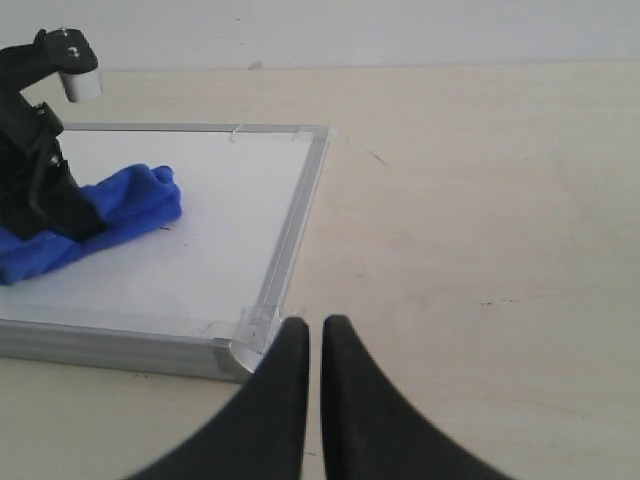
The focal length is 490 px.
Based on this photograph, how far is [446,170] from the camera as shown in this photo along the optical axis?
0.454m

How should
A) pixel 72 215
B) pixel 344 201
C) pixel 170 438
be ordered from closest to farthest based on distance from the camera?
pixel 170 438, pixel 72 215, pixel 344 201

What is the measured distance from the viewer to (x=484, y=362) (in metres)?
0.297

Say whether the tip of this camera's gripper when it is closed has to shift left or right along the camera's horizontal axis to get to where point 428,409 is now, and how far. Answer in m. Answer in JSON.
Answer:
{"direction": "right", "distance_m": 0.062}

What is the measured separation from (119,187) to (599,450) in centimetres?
37.3

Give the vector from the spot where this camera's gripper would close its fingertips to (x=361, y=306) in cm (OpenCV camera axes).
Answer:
(3.0, 2.8, 21.9)

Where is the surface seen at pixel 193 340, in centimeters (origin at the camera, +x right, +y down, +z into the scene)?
(-7.5, 7.2, 29.6)

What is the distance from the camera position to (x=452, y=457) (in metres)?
0.065

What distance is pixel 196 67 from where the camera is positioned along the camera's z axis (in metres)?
0.708

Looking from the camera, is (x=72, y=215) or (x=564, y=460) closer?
(x=564, y=460)

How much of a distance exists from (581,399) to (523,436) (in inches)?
1.65

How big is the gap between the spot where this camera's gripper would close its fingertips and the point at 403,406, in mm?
43

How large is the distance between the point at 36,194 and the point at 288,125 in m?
0.274

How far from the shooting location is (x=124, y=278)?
383 millimetres

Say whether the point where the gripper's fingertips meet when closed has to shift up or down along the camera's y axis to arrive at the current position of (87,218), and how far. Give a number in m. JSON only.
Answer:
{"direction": "up", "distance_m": 0.033}

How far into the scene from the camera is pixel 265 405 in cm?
7.7

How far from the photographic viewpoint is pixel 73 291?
1.238 ft

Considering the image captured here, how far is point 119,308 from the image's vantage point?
1.178 feet

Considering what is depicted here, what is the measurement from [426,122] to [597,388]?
0.321 m

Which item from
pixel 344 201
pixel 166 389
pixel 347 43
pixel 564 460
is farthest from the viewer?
pixel 347 43

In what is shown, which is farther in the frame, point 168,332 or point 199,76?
point 199,76

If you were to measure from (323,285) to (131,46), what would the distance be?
0.530 m

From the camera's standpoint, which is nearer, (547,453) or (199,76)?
(547,453)

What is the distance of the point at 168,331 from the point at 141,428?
0.222ft

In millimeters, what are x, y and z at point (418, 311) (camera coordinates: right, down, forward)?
(67, 61, 331)

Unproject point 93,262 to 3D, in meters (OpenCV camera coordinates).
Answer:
(-0.182, 0.034, 0.401)

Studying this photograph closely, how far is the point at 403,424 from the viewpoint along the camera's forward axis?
73mm
